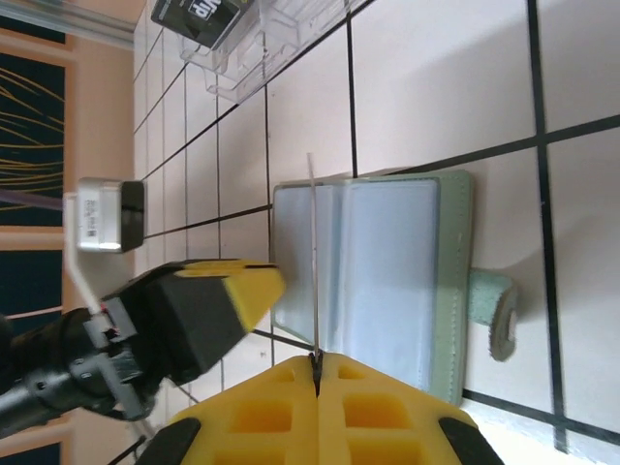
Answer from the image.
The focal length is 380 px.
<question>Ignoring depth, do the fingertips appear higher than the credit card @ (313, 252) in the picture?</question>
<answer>No</answer>
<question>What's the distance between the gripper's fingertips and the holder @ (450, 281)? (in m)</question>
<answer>0.091 m</answer>
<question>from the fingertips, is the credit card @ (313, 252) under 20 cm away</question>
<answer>Yes</answer>
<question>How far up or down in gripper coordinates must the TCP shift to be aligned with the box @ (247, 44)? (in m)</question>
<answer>Up 0.074 m</answer>
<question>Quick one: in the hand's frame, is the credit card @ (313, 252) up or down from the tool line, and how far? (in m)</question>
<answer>Down 0.038 m</answer>
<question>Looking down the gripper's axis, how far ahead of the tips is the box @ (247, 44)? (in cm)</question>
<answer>28.7 cm</answer>
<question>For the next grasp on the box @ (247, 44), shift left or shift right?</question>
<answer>Left</answer>
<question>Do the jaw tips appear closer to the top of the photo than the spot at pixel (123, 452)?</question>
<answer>Yes</answer>
